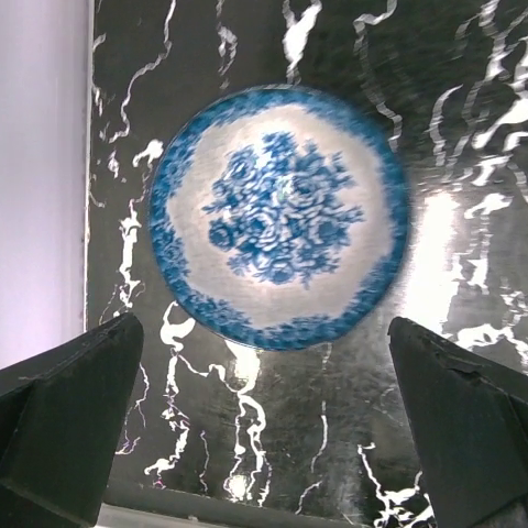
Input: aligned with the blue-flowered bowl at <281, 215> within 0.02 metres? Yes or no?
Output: No.
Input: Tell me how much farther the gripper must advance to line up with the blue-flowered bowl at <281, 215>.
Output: The blue-flowered bowl at <281, 215>: 89 millimetres.
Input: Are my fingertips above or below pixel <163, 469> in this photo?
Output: The fingertips appear above pixel <163, 469> in the photo.
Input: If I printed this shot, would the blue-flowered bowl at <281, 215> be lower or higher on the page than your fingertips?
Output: In the shot, the blue-flowered bowl at <281, 215> appears higher than the fingertips.
